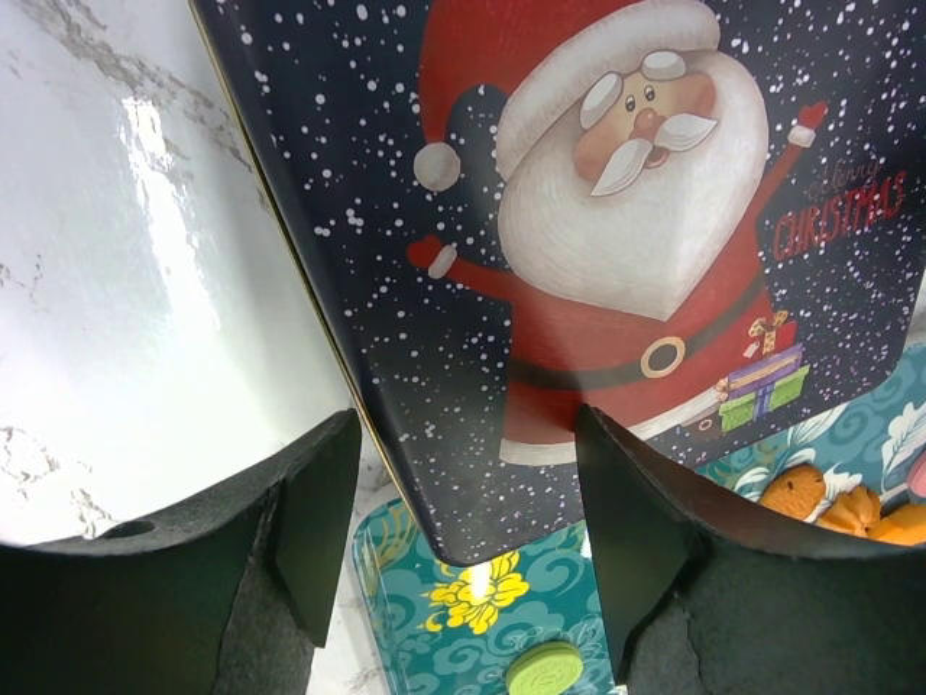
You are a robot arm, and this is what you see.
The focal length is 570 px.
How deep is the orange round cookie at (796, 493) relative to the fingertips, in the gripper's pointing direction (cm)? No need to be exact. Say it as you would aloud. five centimetres
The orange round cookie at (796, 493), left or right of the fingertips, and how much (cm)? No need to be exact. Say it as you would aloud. seventeen centimetres to the right
